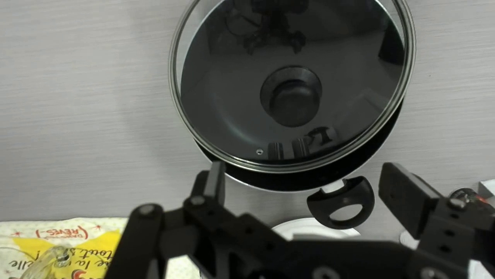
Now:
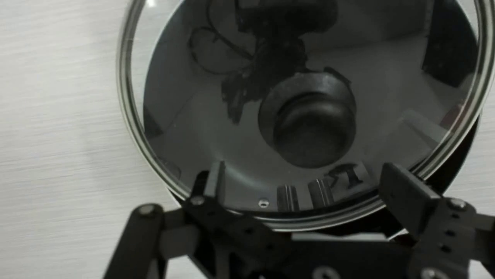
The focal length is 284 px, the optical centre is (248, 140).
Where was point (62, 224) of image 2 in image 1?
[100, 167]
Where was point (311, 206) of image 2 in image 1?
[292, 156]
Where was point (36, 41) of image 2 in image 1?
[86, 22]
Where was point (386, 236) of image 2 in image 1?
[342, 177]
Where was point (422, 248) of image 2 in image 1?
on the gripper
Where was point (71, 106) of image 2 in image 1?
[111, 75]
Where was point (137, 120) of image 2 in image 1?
[177, 91]
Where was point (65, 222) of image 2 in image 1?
[103, 166]
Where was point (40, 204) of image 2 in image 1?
[83, 151]
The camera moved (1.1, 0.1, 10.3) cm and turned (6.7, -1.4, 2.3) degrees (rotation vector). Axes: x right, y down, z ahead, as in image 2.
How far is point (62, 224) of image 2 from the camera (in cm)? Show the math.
In image 1: (100, 167)
Lens distortion: small
With the camera's turn undone = (100, 167) rotated by (-6.7, 1.4, -2.3) degrees = (108, 206)
Shift in x = 108 − 62 = 46 px
Pixels from centre = 108 − 248 = -140 px
Depth = (focal length × move right − pixels from centre × move ahead) ÷ shift = (284 × 1.1 − (-140) × 10.3) ÷ 46 = (312.4 − (-1442)) ÷ 46 = 1754.4 ÷ 46 = 38.1 cm
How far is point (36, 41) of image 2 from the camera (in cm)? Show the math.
In image 1: (86, 22)
Lens distortion: small
With the camera's turn undone = (86, 22) rotated by (-6.7, 1.4, -2.3) degrees = (97, 67)
Shift in x = 97 − 36 = 61 px
Pixels from centre = 97 − 248 = -151 px
Depth = (focal length × move right − pixels from centre × move ahead) ÷ shift = (284 × 1.1 − (-151) × 10.3) ÷ 61 = (312.4 − (-1555.3)) ÷ 61 = 1867.7 ÷ 61 = 30.6 cm
